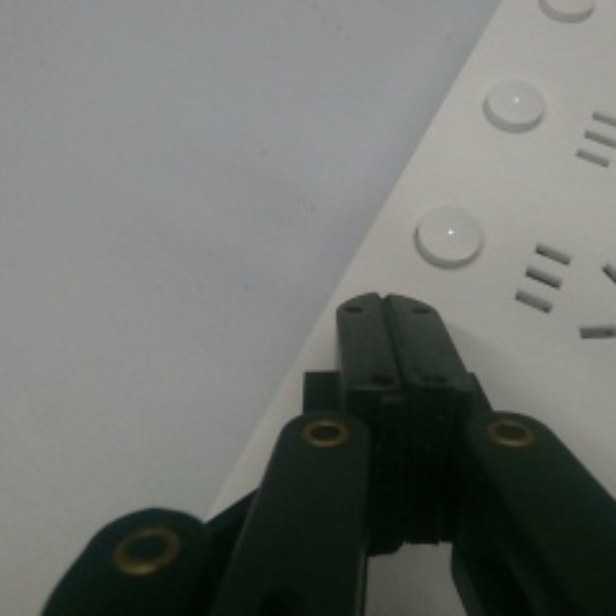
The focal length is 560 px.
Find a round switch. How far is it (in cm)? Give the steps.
Position in the image: (447, 232)
Edge pixels: (417, 238), (481, 238)
Span in pixels = 481 - 417 = 64 px
Actual span ~ 1.5 cm
Distance = focal length * actual span / span in pixels = 560 * 1.5 / 64 = 13.1 cm
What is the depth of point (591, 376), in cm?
11.6
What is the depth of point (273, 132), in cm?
18.5
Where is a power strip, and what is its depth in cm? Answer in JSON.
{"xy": [537, 232], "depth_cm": 13.2}
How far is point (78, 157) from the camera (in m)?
0.182
